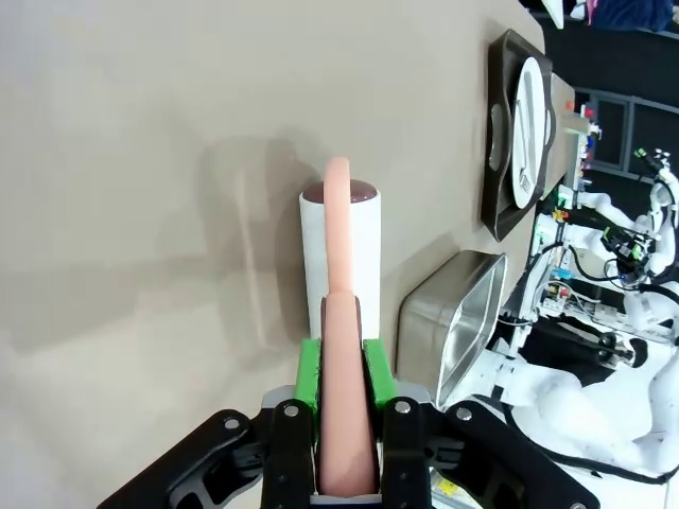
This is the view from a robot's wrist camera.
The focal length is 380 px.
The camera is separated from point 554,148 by 162.3 centimetres.
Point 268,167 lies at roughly 19.4 centimetres from the camera.
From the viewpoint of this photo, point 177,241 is 16.2 centimetres away.
